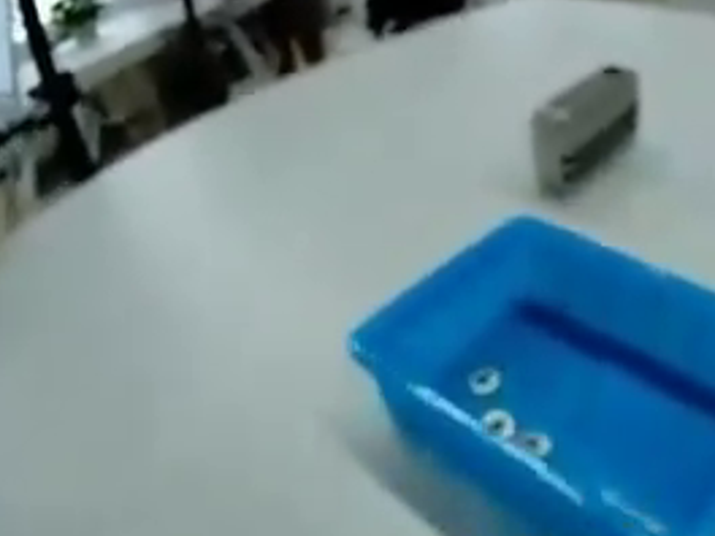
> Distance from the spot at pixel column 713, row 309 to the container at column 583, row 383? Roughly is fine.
Roughly 7 centimeters
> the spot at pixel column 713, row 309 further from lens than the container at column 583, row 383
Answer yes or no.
No
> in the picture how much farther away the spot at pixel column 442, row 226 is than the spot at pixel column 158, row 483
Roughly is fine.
Roughly 12 centimeters
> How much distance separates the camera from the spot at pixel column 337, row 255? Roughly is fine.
Roughly 40 centimeters
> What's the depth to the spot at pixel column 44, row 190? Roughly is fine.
Roughly 184 centimeters
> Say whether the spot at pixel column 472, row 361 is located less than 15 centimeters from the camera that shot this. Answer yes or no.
No
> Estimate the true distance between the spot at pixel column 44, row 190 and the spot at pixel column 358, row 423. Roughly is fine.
Roughly 196 centimeters
